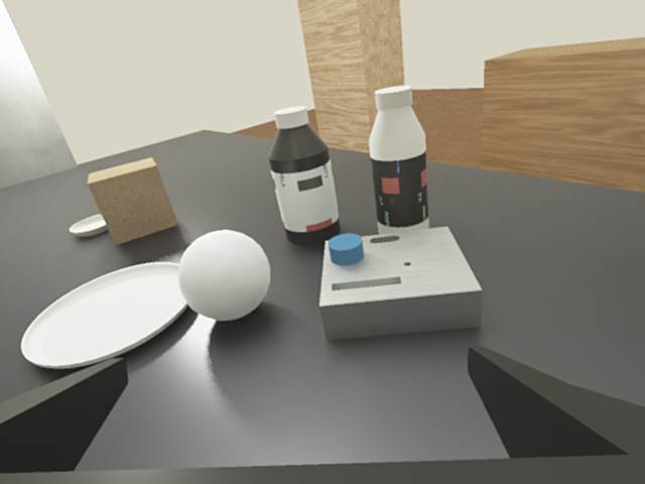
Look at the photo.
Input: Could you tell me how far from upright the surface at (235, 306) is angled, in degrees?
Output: 15
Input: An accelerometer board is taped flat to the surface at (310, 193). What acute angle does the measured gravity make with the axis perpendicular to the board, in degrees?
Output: 90
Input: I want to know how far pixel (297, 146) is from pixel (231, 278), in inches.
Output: 6
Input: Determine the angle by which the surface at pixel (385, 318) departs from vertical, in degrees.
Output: 0
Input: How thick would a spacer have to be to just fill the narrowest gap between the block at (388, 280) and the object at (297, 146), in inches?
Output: 2
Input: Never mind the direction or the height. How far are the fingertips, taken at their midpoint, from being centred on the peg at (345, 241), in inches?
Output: 7
